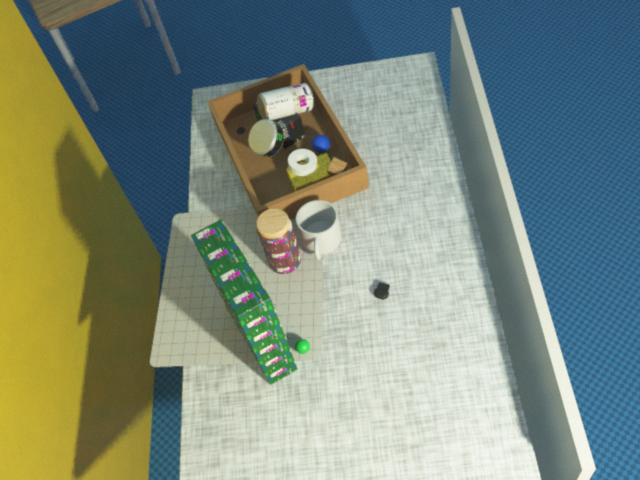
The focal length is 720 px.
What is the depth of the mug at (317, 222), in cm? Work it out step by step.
Real size: about 11.5 cm
Opposite edges: (312, 201), (326, 252)
Size in pixels = sqrt((326 - 312)^2 + (252 - 201)^2) = 53 px
Distance from the camera = focal length * real size / size in pixels = 720 * 11.5 / 53 = 156.2 cm
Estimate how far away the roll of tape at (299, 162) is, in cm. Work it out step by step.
Real size: about 6.4 cm
Opposite edges: (288, 162), (316, 162)
Size in pixels = 316 - 288 = 28 px
Distance from the camera = focal length * real size / size in pixels = 720 * 6.4 / 28 = 164.6 cm
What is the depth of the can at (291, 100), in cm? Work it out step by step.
Real size: about 13.2 cm
Opposite edges: (258, 108), (312, 95)
Size in pixels = sqrt((312 - 258)^2 + (108 - 95)^2) = 56 px
Distance from the camera = focal length * real size / size in pixels = 720 * 13.2 / 56 = 169.7 cm
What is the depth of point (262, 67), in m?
3.062
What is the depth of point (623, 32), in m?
2.896
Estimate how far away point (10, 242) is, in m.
1.505
